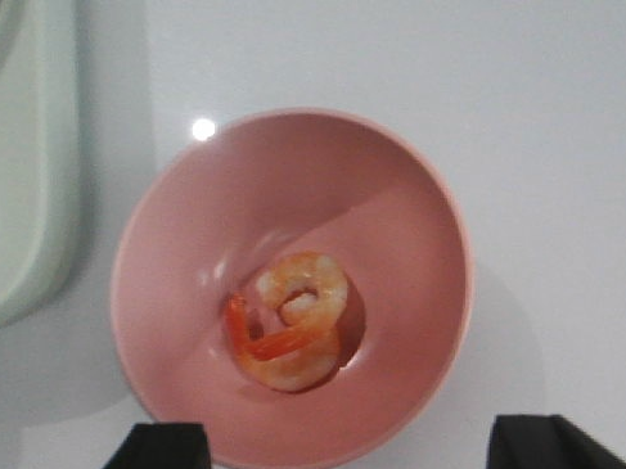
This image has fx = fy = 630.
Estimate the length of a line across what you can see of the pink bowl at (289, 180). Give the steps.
Actual span ≈ 13.0 cm
Edges: (150, 189), (433, 389)
Span in pixels = √((433 - 150)² + (389 - 189)²) = 347 px
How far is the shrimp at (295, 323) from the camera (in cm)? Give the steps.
Actual span ≈ 5.6 cm
Edges: (239, 364), (348, 287)
Span in pixels = √((348 - 239)² + (364 - 287)²) = 133 px
Depth = focal length · actual span / span in pixels = 630 · 5.6 / 133 = 26.5 cm
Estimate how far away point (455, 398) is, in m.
0.268
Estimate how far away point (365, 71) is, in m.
0.303
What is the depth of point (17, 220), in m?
0.253
